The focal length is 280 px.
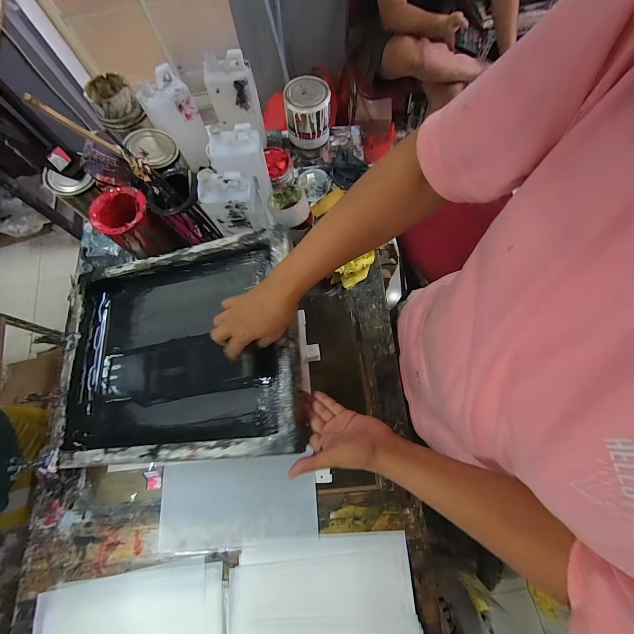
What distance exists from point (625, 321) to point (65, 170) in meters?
0.91

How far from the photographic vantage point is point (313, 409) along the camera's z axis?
46.2cm

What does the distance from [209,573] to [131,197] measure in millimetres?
740

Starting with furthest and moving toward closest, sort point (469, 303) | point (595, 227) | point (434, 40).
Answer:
point (434, 40), point (469, 303), point (595, 227)

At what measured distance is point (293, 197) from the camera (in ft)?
2.17

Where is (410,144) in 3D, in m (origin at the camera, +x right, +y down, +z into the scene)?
(0.101, -0.187, 0.307)

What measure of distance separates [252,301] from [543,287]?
12.16 inches

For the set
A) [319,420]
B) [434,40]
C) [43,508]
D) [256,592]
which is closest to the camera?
[319,420]

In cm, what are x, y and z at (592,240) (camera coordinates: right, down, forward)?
(17.8, -4.9, 18.4)

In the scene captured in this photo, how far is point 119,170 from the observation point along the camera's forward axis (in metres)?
0.60

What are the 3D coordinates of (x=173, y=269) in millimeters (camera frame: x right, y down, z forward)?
(-311, -102, 616)

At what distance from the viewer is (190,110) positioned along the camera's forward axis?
626 millimetres

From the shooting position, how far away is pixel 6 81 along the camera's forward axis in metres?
1.36

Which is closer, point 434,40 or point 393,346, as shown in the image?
point 393,346

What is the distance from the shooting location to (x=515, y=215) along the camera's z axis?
238mm

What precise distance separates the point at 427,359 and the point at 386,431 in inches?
4.76

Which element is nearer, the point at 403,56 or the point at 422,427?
the point at 422,427

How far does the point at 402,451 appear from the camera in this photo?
37.5cm

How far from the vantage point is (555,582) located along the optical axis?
0.29 m

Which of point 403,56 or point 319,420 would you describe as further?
point 403,56

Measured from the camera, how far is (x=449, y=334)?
1.111ft

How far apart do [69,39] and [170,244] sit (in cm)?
199.9

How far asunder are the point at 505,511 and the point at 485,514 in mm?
22
